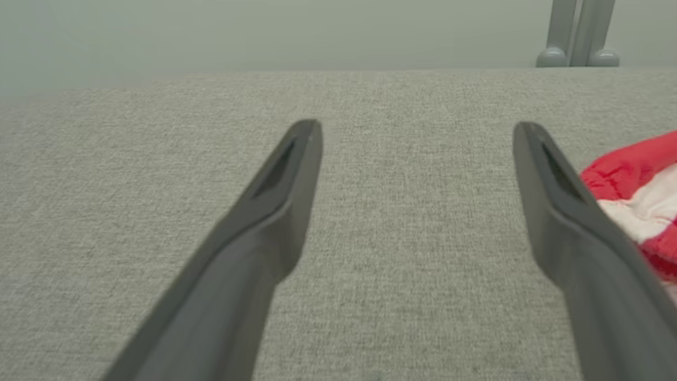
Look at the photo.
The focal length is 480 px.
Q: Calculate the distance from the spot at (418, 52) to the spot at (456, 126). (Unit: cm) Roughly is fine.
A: I'd say 40 cm.
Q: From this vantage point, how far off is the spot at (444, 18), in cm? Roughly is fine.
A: The depth is 59 cm.
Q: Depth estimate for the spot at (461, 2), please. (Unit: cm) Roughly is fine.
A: The depth is 57 cm.
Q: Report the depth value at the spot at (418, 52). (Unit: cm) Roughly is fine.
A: The depth is 63 cm.
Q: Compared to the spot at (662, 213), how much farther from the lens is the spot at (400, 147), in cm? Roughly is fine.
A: Estimated 11 cm.
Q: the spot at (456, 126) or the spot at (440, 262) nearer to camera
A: It looks like the spot at (440, 262) is nearer.
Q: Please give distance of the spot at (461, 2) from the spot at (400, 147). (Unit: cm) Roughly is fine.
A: I'd say 40 cm.
